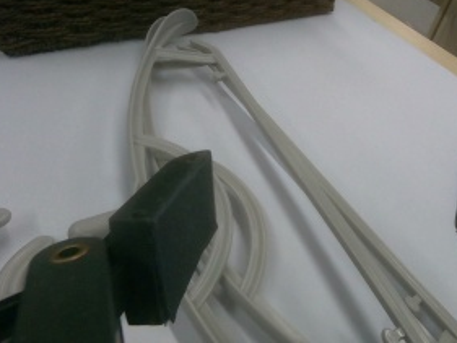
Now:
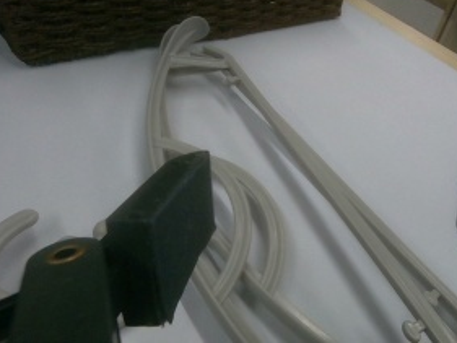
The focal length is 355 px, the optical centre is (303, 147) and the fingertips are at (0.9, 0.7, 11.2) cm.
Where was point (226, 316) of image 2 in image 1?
[202, 321]
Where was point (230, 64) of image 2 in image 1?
[217, 59]
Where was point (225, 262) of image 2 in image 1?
[204, 264]
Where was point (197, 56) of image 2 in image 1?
[184, 49]
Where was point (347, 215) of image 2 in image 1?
[330, 217]
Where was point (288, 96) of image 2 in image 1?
[276, 93]
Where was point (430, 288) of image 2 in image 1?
[412, 293]
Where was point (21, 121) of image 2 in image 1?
out of view
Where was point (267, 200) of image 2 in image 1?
[250, 200]
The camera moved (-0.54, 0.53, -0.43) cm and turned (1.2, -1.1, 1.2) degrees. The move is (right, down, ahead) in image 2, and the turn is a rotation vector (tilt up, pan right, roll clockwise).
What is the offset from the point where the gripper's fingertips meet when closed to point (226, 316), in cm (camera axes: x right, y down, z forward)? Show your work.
Match in image 1: (202, 321)
Lens distortion: small
Without the rotation = (202, 321) rotated by (-1.2, 1.1, -1.2) degrees = (212, 331)
Disparity in y = 331 − 316 = 15 px
Pixels from centre = 331 − 147 = 184 px
Depth = (focal length × move down − pixels from centre × move ahead) ÷ disparity = (355 × 0.53 − 184 × (-0.43)) ÷ 15 = (188.15 − (-79.12)) ÷ 15 = 267.27 ÷ 15 = 17.8 cm
Right of the camera = (x − centre x) × depth ÷ focal length = (226 − 303) × 17.8 ÷ 355 = -3.9 cm
Down from the camera = (y − centre y) × depth ÷ focal length = (316 − 147) × 17.8 ÷ 355 = 8.5 cm
Offset = (right, down, depth) − fingertips = (-3.9, 8.5, 17.8) − (0.9, 0.7, 11.2) = (-4.8, 7.8, 6.6) cm
Between the fingers? no
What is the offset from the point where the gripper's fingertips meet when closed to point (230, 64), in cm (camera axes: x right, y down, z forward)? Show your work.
Match in image 1: (217, 59)
Lens distortion: small
Without the rotation = (217, 59) rotated by (-1.2, 1.1, -1.2) degrees = (223, 69)
Disparity in x = 223 − 230 = -7 px, too small to triangulate
Estimated depth ≈ 32.9 cm
Right of the camera = (x − centre x) × depth ÷ focal length = (230 − 303) × 32.9 ÷ 355 = -6.8 cm
Down from the camera = (y − centre y) × depth ÷ focal length = (64 − 147) × 32.9 ÷ 355 = -7.7 cm
Offset = (right, down, depth) − fingertips = (-6.8, -7.7, 32.9) − (0.9, 0.7, 11.2) = (-7.7, -8.4, 21.7) cm
Between the fingers? no
